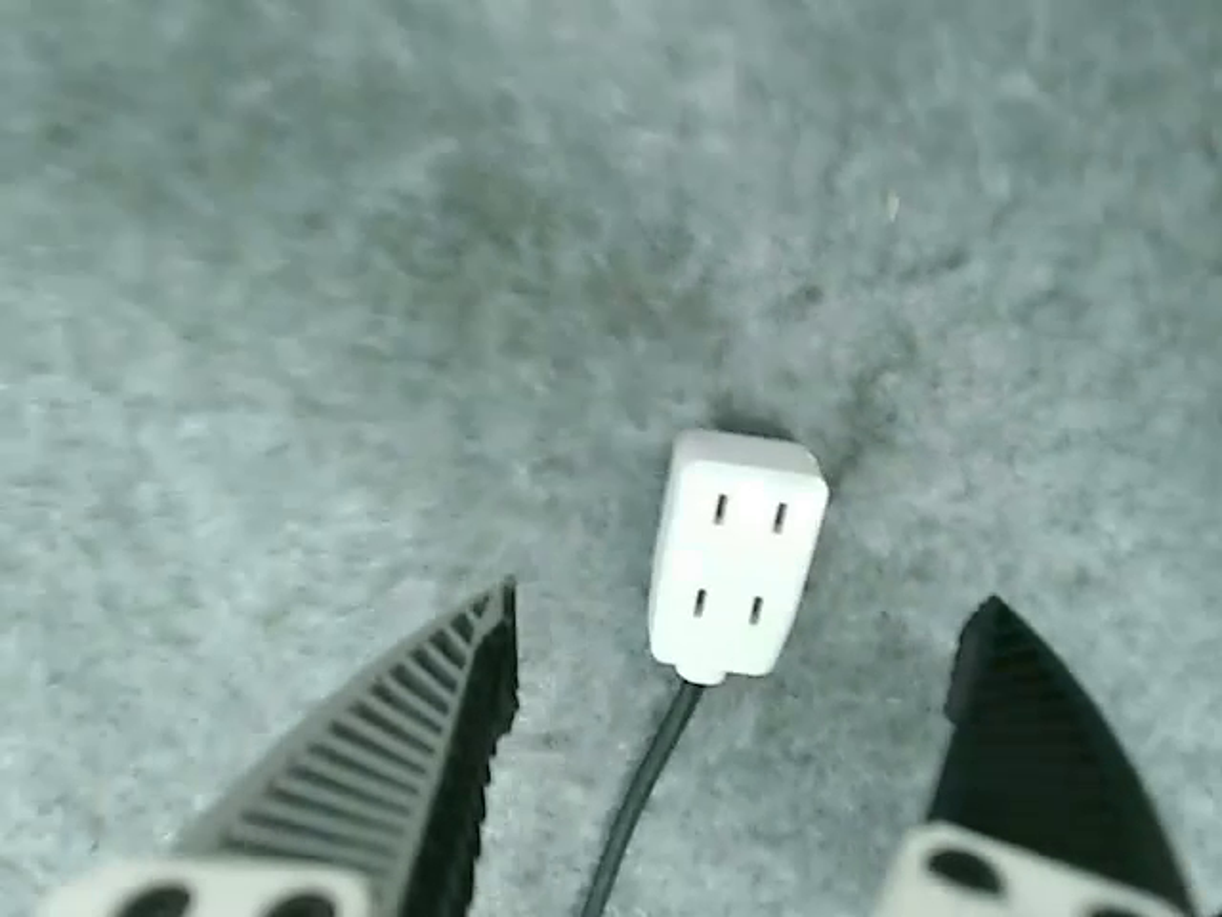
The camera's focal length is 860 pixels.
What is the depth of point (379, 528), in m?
0.20
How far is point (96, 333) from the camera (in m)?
0.19
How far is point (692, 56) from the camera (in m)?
0.16
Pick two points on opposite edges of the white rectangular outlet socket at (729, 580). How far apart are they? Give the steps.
Actual span ≈ 5.6 cm
Edges: (709, 684), (757, 438)
Span in pixels = sqrt((757 - 709)^2 + (684 - 438)^2) = 251 px
